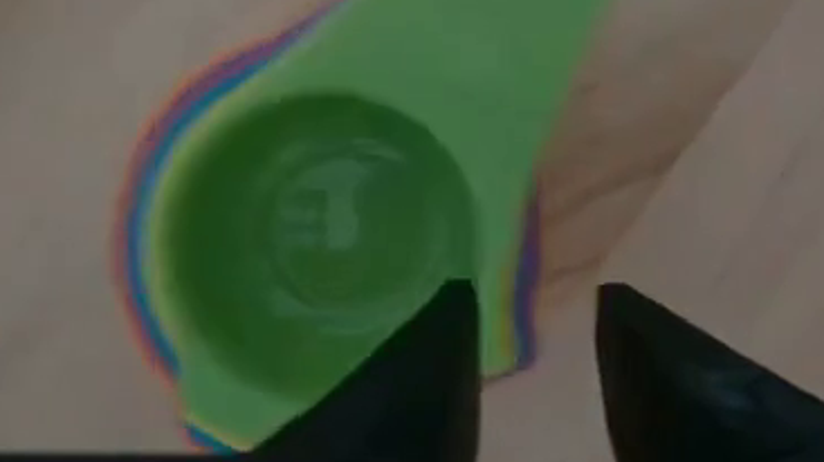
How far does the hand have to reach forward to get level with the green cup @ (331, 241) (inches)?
roughly 1.0 in
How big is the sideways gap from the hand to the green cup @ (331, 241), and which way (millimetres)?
left by 38 mm
